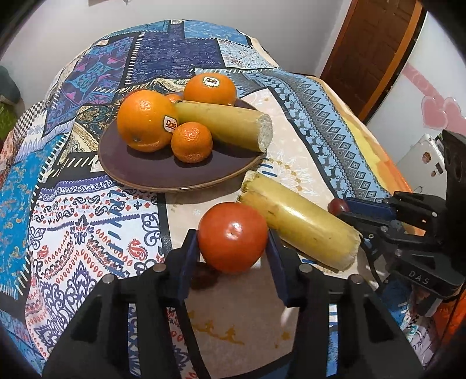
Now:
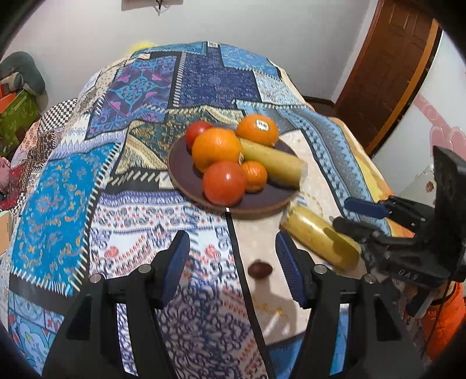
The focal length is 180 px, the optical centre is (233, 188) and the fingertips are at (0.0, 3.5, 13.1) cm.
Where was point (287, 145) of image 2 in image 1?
[250, 104]
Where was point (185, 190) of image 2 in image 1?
[107, 171]
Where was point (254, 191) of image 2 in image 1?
[196, 161]
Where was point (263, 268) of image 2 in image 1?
[210, 273]
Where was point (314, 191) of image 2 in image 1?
[288, 157]
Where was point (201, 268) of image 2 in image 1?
[123, 271]
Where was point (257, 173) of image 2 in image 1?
[194, 135]
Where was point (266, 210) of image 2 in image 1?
[209, 185]
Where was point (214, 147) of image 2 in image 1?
[136, 113]
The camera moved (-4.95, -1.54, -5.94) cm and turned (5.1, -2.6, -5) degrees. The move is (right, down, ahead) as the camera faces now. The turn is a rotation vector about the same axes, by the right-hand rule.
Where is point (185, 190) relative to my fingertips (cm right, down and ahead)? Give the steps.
Same point in image 1: (107, 171)
Lens distortion: too large to triangulate
Estimated depth ≈ 19.5 cm
Right of the camera ≈ -5.4 cm
Down from the camera ≈ 0.3 cm
From the fingertips = (right, down, depth) - fingertips = (-5.4, 0.3, 19.5) - (0.0, 3.5, 13.1) = (-5.4, -3.2, 6.4) cm
Is that point where the fingertips would close? no
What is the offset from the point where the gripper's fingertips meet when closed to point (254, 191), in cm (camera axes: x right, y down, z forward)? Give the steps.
Same point in image 1: (196, 161)
Lens distortion: small
Without the rotation = (196, 161) rotated by (-5.1, 2.6, 5) degrees = (207, 175)
Disparity in x = 207 - 254 = -47 px
Pixels from centre = 207 - 233 = -26 px
Depth = (focal length * move right - pixels from centre * move ahead) / disparity = (180 * (-4.95) - (-26) * (-5.94)) / (-47) = (-891 - 154.44) / (-47) = -1045.44 / (-47) = 22.2 cm
Right of the camera = (x - centre x) * depth / focal length = (254 - 233) * 22.2 / 180 = 2.6 cm
Down from the camera = (y - centre y) * depth / focal length = (191 - 188) * 22.2 / 180 = 0.4 cm
From the fingertips = (right, down, depth) - fingertips = (2.6, 0.4, 22.2) - (0.0, 3.5, 13.1) = (2.6, -3.1, 9.1) cm
Is that point where the fingertips would close? no
